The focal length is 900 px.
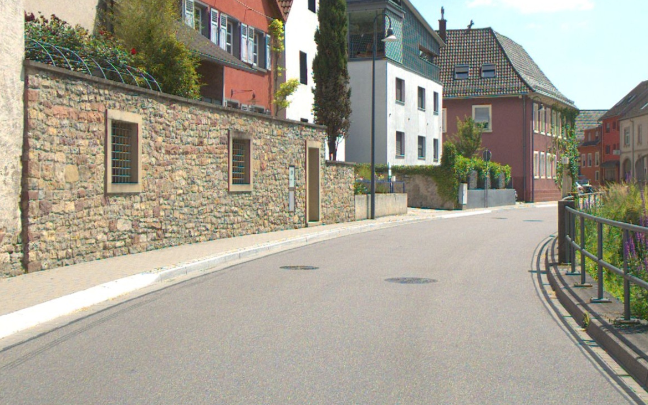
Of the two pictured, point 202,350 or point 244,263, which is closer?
point 202,350

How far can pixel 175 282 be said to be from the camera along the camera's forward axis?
44.4 ft

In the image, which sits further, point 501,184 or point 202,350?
point 501,184

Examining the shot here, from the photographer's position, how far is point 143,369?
733 centimetres

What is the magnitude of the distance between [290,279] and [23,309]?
5033mm

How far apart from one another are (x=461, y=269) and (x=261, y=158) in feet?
26.9

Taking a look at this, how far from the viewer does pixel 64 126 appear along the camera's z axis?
1405 cm

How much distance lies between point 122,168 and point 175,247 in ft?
7.03

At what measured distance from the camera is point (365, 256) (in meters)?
18.7

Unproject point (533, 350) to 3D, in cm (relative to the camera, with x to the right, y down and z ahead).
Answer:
(199, 134, 850)

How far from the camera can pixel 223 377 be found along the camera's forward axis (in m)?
7.15

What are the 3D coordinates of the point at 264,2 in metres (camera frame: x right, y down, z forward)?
(-2.03, -6.45, 30.16)

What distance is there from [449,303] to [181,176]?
835 centimetres

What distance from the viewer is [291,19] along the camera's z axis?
3283 cm

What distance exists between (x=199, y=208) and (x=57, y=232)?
578 cm

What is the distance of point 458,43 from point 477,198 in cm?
2172

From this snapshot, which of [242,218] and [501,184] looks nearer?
[242,218]

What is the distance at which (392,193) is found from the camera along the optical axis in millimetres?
36338

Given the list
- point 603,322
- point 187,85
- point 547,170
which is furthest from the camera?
point 547,170

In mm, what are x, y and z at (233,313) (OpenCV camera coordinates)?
(-1059, 1239, 10514)

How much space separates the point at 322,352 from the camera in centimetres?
821

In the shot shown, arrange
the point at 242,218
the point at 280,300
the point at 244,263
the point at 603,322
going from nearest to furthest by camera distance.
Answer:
the point at 603,322, the point at 280,300, the point at 244,263, the point at 242,218

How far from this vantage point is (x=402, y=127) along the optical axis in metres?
50.6
